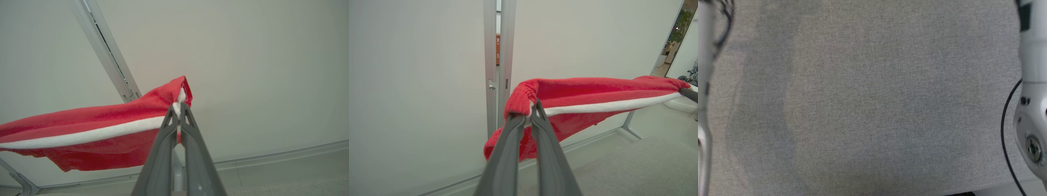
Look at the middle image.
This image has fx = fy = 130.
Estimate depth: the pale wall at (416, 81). 32.7 cm
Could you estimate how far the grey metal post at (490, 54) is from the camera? 36.8 cm
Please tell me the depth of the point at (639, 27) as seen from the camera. 54.8 cm
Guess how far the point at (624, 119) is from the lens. 87.4 cm
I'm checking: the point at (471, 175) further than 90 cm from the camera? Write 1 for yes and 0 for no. 0
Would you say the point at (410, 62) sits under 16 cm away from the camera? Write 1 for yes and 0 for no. 0
